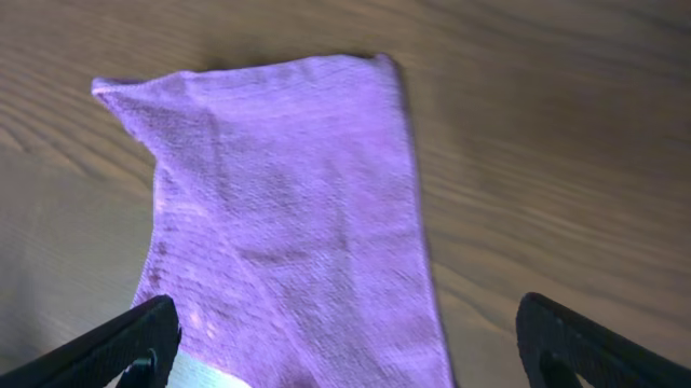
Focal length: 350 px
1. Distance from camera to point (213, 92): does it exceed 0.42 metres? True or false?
False
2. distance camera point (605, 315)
About 22.5 centimetres
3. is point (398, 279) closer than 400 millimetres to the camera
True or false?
True
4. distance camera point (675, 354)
About 21.7 centimetres
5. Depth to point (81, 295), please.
About 30.8 centimetres
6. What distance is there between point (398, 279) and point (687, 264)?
About 17.8 centimetres
